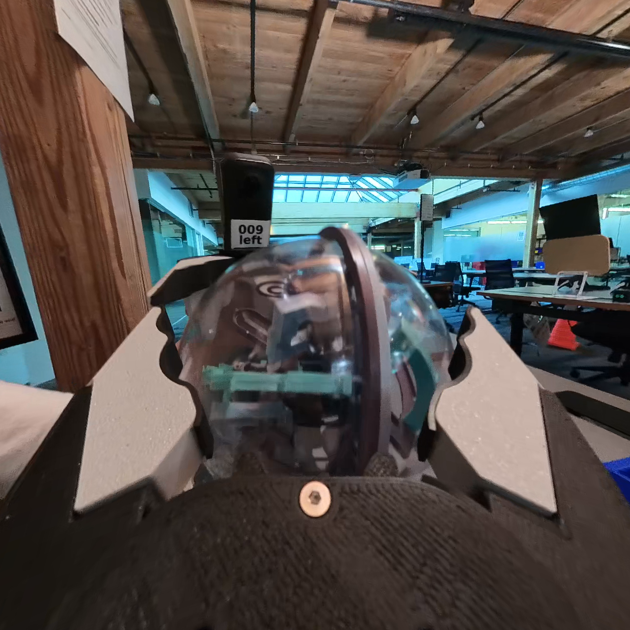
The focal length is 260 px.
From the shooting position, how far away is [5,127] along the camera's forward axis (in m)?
0.509

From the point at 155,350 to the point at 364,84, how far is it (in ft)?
15.690

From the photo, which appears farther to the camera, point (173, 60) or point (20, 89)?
point (173, 60)

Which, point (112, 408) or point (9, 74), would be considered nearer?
point (112, 408)

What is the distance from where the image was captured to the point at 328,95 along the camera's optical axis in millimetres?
3782

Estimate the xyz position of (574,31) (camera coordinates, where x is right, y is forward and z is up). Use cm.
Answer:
(258.1, 262.7, 281.2)

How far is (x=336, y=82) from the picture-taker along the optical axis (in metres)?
3.537

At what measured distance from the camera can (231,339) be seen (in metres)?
0.126

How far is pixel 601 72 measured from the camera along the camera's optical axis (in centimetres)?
337.0

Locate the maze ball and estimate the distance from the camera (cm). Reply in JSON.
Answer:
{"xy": [306, 341], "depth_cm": 11.4}

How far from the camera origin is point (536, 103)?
411.7cm

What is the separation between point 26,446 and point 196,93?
4184 mm

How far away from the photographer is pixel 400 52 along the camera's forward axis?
3081 millimetres

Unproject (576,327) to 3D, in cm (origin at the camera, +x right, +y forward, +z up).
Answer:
(208.1, 210.5, -9.8)

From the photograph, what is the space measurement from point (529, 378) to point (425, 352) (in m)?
0.044

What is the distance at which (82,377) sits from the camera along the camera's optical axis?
60.9cm

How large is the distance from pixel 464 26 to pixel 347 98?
191.5cm

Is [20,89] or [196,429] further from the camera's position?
[20,89]

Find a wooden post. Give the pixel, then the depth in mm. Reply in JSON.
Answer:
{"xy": [68, 204], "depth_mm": 550}
